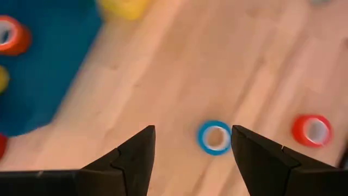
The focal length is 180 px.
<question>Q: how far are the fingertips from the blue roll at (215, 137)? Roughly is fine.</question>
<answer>24 cm</answer>
